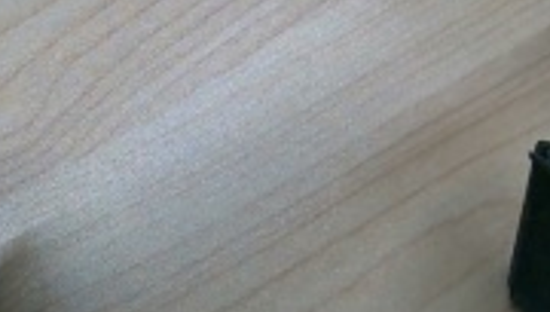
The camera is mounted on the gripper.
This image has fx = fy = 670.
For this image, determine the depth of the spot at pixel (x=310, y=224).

About 10.5cm.

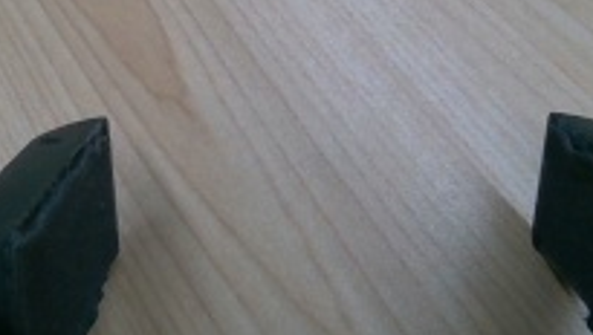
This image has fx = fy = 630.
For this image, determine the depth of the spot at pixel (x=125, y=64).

About 11.9cm.

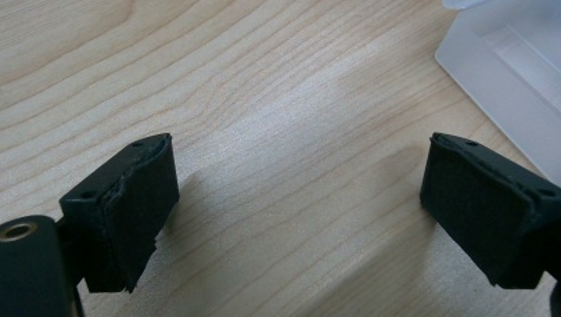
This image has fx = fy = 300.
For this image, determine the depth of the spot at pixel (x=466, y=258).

About 9.2cm.

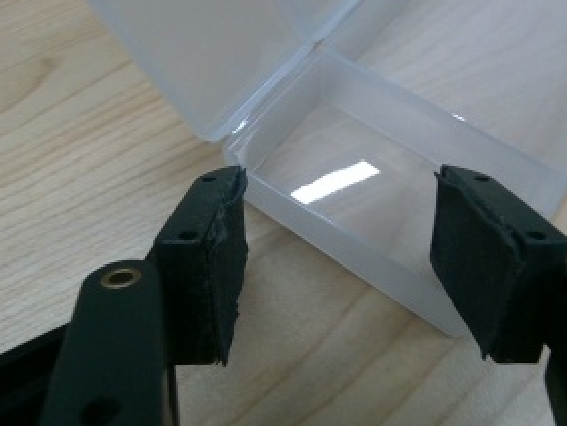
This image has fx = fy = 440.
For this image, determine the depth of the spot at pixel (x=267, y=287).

About 10.9cm.

